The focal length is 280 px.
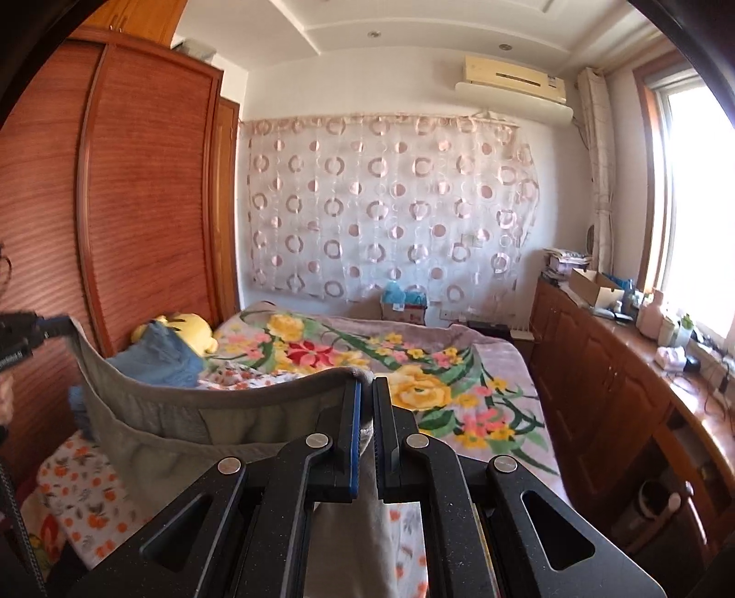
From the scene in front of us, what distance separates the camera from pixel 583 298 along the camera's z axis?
4.419ft

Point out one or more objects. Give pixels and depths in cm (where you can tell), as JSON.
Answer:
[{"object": "bed", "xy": [322, 350], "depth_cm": 131.2}, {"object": "open cardboard box", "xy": [595, 286], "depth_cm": 124.3}, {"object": "sideboard", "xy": [616, 368]}]

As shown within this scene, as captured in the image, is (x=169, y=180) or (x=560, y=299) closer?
(x=169, y=180)

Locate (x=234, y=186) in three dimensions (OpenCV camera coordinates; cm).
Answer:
(-109.0, -102.1, 202.0)

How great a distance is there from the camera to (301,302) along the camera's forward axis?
2337mm

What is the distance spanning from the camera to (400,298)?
206.2 cm

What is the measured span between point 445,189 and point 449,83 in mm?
835

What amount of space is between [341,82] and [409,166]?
86.3 centimetres

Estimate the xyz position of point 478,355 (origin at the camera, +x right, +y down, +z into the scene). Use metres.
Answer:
(0.549, 0.220, 1.328)

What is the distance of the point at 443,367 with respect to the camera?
1228 mm

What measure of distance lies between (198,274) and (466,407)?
132.1 centimetres

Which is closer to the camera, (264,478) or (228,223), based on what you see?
(264,478)

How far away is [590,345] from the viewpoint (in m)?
1.17

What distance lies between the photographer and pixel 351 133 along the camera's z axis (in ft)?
5.79

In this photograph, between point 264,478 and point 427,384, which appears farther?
point 427,384

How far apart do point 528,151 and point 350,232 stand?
1.47 metres

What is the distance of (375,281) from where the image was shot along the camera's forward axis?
2176 mm

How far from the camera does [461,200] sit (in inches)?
71.92
